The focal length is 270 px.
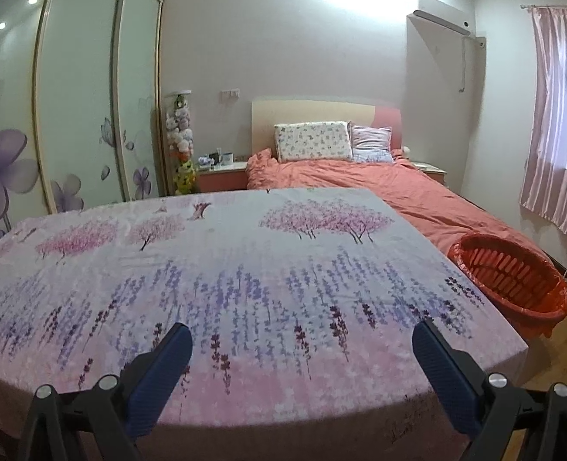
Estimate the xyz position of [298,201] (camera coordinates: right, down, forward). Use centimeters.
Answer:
(3.2, -6.5, 59.3)

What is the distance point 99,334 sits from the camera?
23.1 cm

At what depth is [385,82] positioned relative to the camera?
2.251 m

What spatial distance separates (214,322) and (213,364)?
55mm

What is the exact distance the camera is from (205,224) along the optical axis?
0.489m

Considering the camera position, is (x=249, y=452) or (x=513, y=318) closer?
(x=249, y=452)

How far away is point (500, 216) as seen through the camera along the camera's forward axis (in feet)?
7.315

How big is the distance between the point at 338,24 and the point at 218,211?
2493 millimetres

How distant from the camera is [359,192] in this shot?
0.661 metres

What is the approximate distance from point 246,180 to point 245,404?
2048mm

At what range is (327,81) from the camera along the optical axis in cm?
221.0

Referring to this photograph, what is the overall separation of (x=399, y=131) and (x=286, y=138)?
3.836 ft

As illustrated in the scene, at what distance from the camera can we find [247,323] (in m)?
0.263

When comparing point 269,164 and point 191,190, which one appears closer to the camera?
point 269,164

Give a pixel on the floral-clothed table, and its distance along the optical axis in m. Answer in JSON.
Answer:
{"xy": [240, 282], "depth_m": 0.327}

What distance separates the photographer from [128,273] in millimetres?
341

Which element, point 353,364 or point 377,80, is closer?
point 353,364

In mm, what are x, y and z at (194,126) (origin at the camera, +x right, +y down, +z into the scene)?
(-829, -961, 2242)
